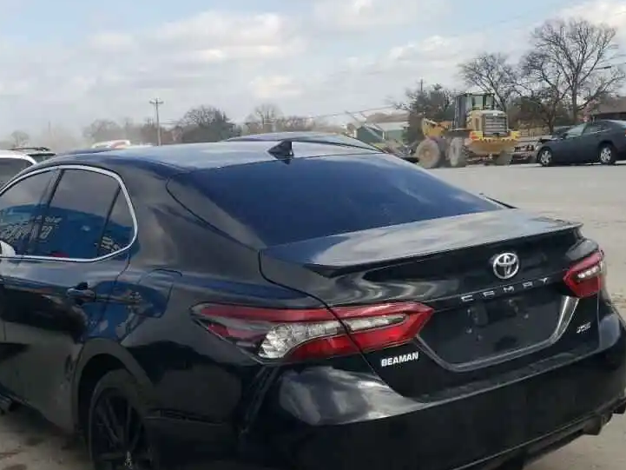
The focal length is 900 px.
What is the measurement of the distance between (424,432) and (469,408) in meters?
0.20

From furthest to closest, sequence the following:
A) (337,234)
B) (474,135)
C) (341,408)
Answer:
(474,135), (337,234), (341,408)

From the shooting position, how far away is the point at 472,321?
125 inches

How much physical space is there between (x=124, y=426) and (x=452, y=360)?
136 centimetres

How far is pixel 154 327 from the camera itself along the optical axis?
331 centimetres

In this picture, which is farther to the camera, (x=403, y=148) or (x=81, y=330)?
(x=403, y=148)

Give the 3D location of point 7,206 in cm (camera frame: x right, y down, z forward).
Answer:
(-176, -16, 510)

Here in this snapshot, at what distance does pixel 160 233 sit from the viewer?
3.59m

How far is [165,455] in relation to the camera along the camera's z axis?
3243mm

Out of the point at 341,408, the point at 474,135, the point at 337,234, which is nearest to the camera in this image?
the point at 341,408

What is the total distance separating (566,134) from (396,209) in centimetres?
3028

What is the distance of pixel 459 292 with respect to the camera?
3144 mm

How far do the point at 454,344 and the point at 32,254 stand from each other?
2361 millimetres

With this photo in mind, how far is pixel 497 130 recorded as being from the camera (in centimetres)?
4175

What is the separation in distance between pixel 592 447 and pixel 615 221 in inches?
389

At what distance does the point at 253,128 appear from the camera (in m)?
36.3

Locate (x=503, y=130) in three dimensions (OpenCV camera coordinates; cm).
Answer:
(877, -480, 4188)

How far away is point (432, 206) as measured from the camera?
4.00m

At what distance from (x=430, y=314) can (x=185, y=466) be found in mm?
1028

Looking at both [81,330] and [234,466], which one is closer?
[234,466]

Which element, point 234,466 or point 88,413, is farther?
point 88,413

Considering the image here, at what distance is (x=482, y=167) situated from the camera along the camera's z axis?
38738 mm

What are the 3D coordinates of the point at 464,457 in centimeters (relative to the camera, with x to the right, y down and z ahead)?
(53, 77, 310)
